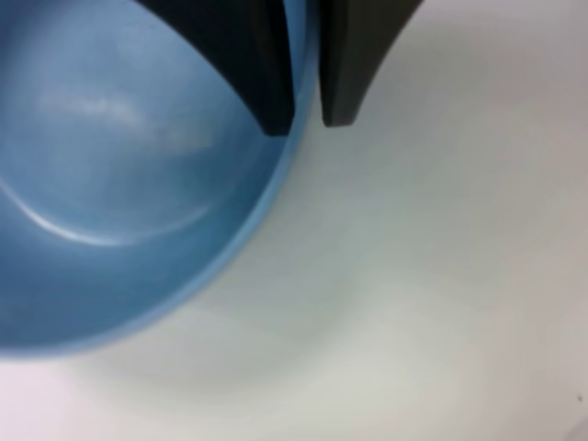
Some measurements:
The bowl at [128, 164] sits one hundred fifty-six millimetres from the camera.
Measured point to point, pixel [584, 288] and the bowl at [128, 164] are one hundred thirty-one millimetres apart.
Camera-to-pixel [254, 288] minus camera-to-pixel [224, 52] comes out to eighty-two millimetres.
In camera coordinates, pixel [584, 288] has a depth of one hundred fifty-seven millimetres.
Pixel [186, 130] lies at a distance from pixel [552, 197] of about one hundred two millimetres.
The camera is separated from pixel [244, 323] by one hundred sixty-nine millimetres.
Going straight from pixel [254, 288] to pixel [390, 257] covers forty-one millimetres.
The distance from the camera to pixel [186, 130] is one hundred fifty-four millimetres.
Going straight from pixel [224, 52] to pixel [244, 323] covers one hundred one millimetres.
